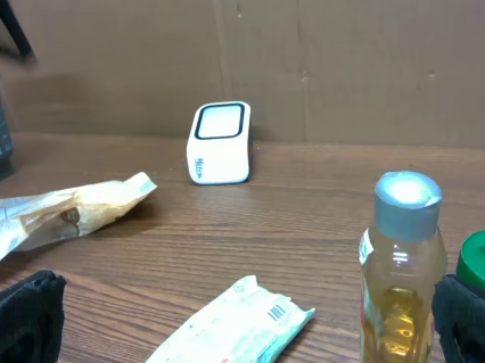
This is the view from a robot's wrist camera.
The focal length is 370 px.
> Measured side to side, is the white barcode scanner larger than 19 cm?
No
> The green-white packet at pixel (241, 329) and the white barcode label at pixel (366, 245): distance?
Around 13.8 cm
> The yellow bottle — depth?
Around 17.9 cm
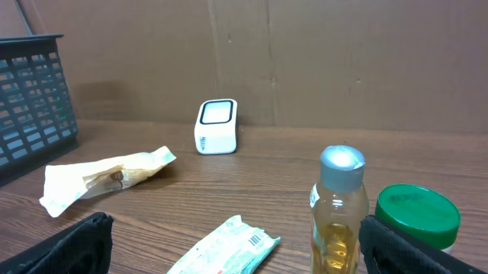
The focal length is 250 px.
> The green-lidded jar at pixel (412, 206) and the white barcode scanner at pixel (217, 125): distance?
Around 37.7 cm
> The green-white packet — depth?
Around 28.0 cm
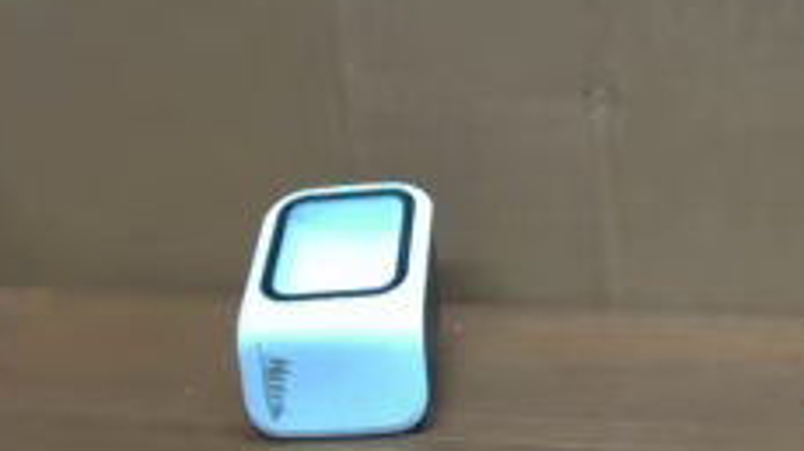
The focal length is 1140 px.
> The white barcode scanner — depth?
Around 52.7 cm
